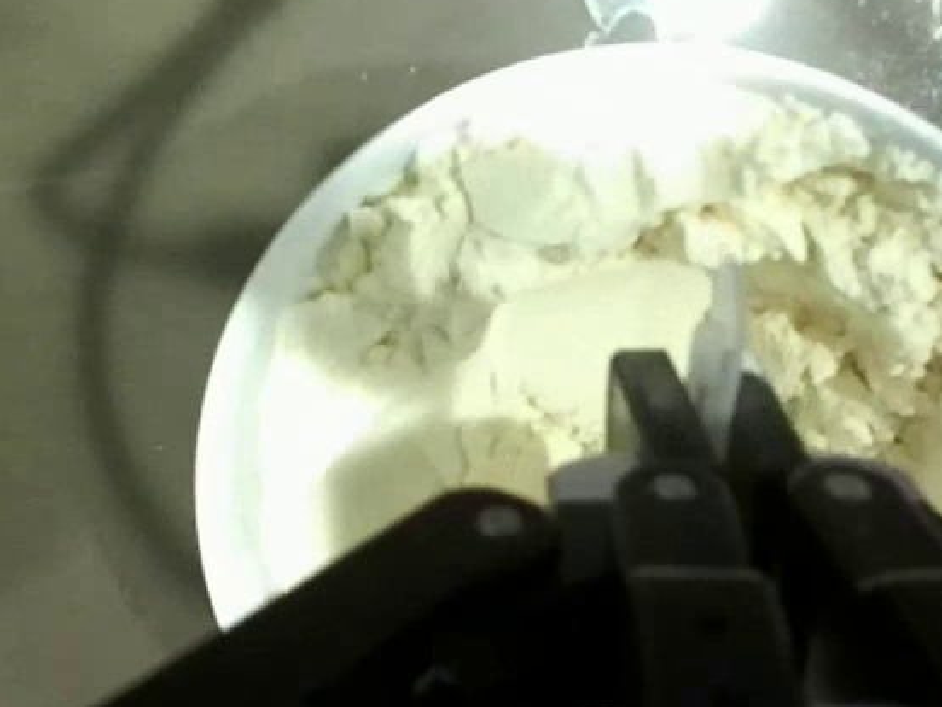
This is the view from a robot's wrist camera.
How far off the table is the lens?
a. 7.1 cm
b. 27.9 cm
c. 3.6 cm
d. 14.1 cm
b
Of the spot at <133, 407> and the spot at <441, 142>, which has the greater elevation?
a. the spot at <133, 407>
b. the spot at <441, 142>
b
